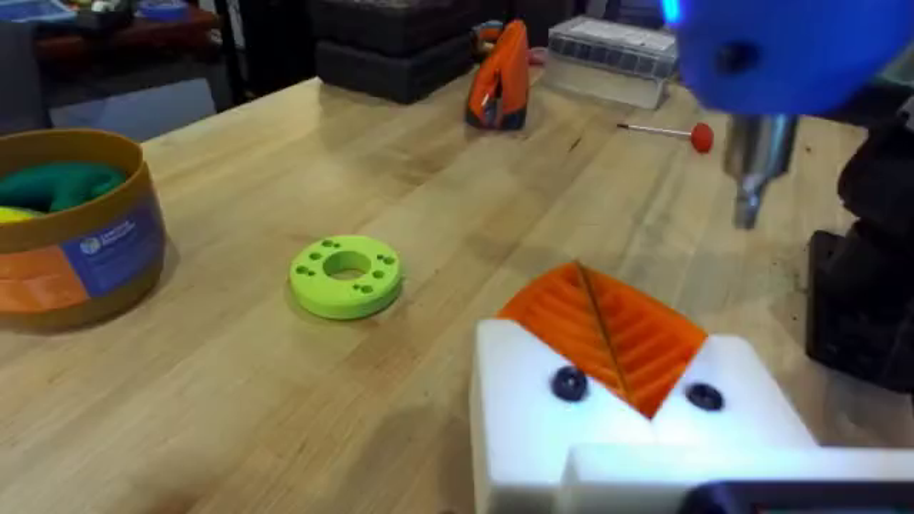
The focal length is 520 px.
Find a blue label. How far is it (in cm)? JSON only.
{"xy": [109, 254], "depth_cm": 35.2}
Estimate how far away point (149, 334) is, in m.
0.374
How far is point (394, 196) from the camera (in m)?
0.548
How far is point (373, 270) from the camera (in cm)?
41.4
